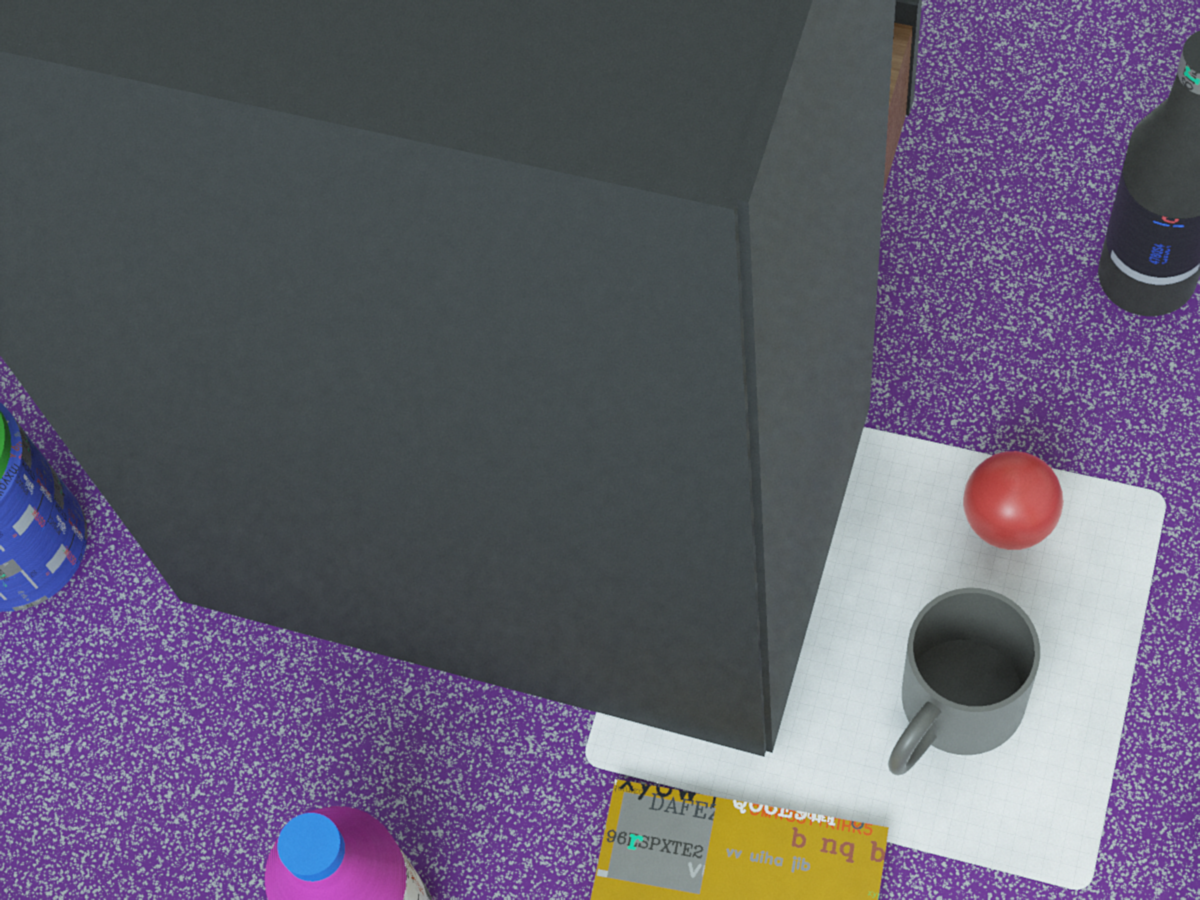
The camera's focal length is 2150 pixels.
The direct distance between the ball at x=1013, y=500 and the mug at x=966, y=669 works out to 0.10 m.
Along the camera's viewing axis, the mug at x=966, y=669 is 1.22 m out.
Looking through the camera, the spot at x=24, y=237 is about 0.86 m away.
The photo places the bottle at x=340, y=860 at a depth of 1.02 m.
distance from the bottle at x=340, y=860 to the spot at x=8, y=565 is roughly 0.32 m
In the real scene, the spot at x=51, y=775 and the spot at x=771, y=460 are separated by 0.56 m, point to point.
